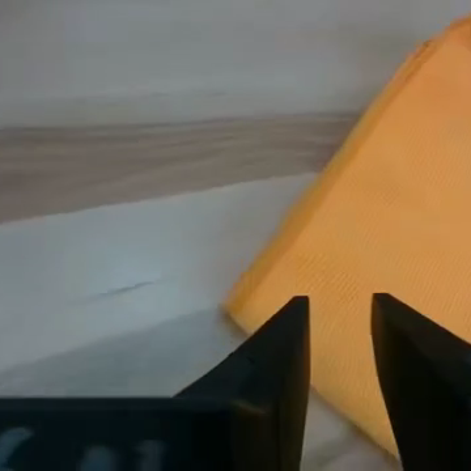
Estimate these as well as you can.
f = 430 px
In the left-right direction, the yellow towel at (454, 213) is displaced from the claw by 6.3 cm right.
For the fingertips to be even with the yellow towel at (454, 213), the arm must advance 9.7 cm.
